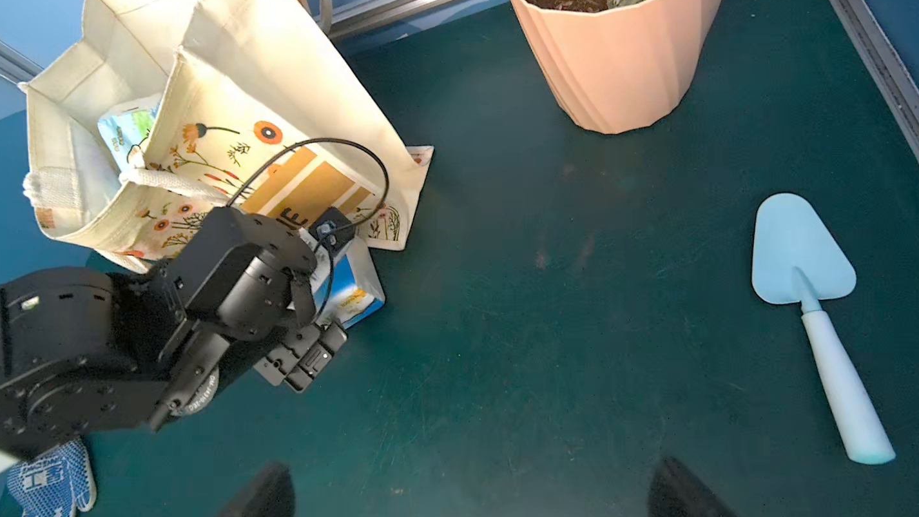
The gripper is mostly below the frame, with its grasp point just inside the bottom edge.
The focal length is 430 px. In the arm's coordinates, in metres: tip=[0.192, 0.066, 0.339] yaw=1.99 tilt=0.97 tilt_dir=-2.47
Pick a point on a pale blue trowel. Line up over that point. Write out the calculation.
Pale blue trowel: at (807, 273)
Spot straight below the gripper: (594, 481)
Offset right in the image ≈ 0.195 m
Offset up in the image ≈ 0.151 m
Image right, in the arm's axes = (cos(yaw), sin(yaw)) = (cos(1.99), sin(1.99)) = (-0.407, 0.913)
Image up, in the arm's axes = (-sin(yaw), cos(yaw)) = (-0.913, -0.407)
Move = offset right * image right + offset up * image up = 0.195 * (-0.407, 0.913) + 0.151 * (-0.913, -0.407) = (-0.217, 0.117) m
Goal = tip + move = (0.192, 0.066) + (-0.217, 0.117) = (-0.025, 0.183) m
Length of the move = sqrt((-0.217)^2 + 0.117^2) = 0.247 m
Lined up before the move (within 0.02 m)? 0.247 >= 0.02, so no
